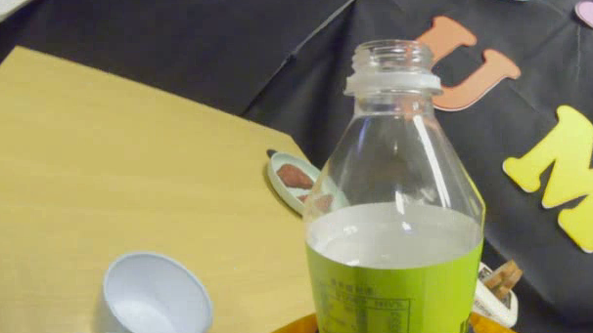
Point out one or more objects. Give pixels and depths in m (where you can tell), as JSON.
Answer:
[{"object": "small round coaster", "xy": [294, 180], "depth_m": 0.688}, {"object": "table", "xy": [78, 154]}, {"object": "bottle", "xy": [393, 252], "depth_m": 0.083}, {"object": "white cup", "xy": [148, 315]}]

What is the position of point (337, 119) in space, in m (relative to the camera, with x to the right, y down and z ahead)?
(0.115, -0.154, 0.894)

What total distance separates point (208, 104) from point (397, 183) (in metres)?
1.048

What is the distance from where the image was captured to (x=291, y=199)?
616mm

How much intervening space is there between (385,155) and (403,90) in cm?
2.7

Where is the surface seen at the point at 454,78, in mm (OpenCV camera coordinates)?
(410, -287, 751)

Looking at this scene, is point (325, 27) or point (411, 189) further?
point (325, 27)

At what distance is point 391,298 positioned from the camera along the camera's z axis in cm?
8.3

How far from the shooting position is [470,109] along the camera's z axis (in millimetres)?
711

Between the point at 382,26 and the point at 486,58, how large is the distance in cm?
35.1

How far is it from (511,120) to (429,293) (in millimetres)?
769

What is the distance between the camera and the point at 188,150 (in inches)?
23.09

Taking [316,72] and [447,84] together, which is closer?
[447,84]

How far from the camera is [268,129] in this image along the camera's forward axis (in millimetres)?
955

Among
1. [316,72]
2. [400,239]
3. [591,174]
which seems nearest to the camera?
[400,239]

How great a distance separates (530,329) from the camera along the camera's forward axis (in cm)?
49.6

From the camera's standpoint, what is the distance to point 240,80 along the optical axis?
3.397ft

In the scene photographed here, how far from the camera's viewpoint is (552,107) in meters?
0.594
